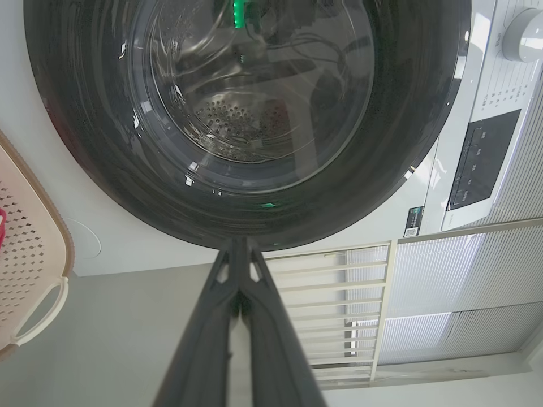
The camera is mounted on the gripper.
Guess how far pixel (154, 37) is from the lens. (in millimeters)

329 millimeters

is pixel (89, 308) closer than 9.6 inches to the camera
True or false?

false

